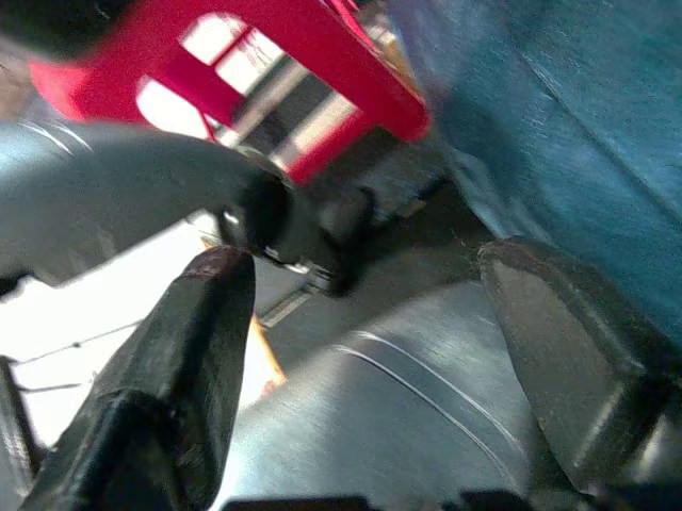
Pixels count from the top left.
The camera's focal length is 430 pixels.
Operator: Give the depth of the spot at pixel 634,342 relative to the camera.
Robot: 0.062 m
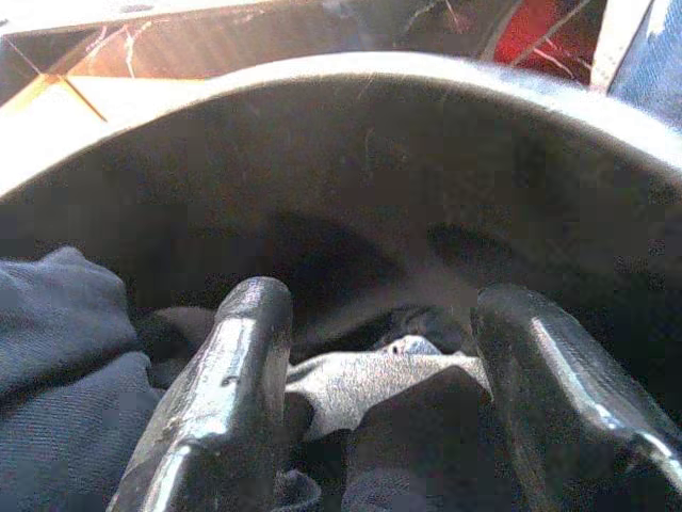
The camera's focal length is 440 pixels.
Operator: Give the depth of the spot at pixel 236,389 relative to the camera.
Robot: 0.064 m
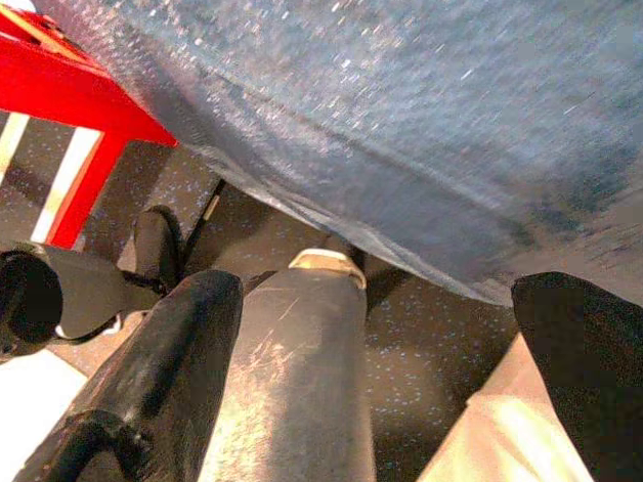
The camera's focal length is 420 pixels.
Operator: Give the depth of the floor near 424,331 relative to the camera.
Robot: 0.596 m
